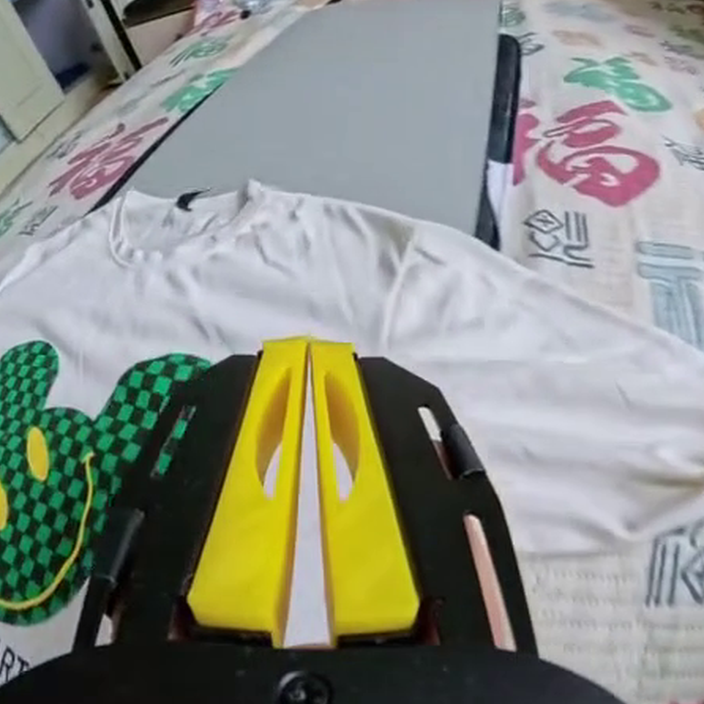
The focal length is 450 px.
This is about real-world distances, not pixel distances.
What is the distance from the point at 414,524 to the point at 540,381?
0.29m

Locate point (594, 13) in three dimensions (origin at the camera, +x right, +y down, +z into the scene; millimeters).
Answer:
(606, -804, 812)

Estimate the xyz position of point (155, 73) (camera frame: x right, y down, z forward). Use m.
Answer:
(-0.527, -0.778, 1.020)

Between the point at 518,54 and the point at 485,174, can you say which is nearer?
the point at 485,174

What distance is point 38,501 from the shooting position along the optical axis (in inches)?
12.65

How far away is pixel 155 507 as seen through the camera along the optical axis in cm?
7.1

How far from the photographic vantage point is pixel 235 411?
0.307 ft

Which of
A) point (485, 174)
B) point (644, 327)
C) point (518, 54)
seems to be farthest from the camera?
point (518, 54)

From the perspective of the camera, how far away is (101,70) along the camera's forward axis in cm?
251.1

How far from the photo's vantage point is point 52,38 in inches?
88.13

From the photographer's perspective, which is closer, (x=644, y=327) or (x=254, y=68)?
(x=644, y=327)

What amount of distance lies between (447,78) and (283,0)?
40.47 inches

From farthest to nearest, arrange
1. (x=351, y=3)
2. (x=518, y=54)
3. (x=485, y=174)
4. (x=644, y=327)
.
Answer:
1. (x=351, y=3)
2. (x=518, y=54)
3. (x=485, y=174)
4. (x=644, y=327)

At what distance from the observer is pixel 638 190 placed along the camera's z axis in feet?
1.44

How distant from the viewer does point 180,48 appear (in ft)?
3.69

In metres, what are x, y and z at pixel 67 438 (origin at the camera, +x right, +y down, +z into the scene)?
(-0.262, 0.080, 0.355)

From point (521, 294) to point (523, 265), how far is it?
0.116 ft

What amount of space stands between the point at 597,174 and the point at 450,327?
0.30 metres

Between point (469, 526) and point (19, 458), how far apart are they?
0.45 metres

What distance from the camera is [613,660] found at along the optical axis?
21.9cm

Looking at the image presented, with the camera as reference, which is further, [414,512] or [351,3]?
[351,3]

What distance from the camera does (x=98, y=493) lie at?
31.9 centimetres

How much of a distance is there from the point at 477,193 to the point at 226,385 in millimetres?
417
